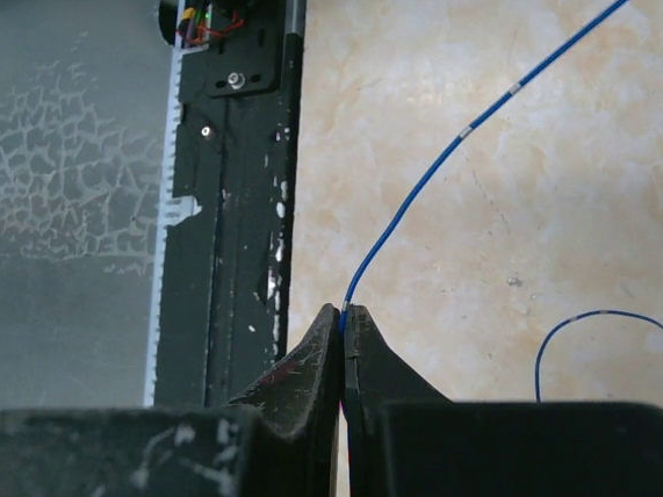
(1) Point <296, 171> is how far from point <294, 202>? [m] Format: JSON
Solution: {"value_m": 0.025}
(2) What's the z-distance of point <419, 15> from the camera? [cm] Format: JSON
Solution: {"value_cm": 36.2}
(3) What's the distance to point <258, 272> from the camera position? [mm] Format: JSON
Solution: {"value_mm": 400}
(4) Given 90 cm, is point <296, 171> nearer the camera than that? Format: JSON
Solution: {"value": true}
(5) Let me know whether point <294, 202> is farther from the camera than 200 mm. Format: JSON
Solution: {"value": true}
